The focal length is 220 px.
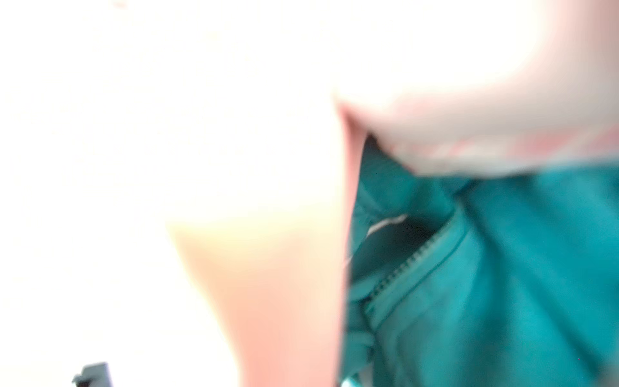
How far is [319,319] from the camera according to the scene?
0.083 meters

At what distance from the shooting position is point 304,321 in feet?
0.264

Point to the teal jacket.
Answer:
(502, 267)

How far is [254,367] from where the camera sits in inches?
3.08
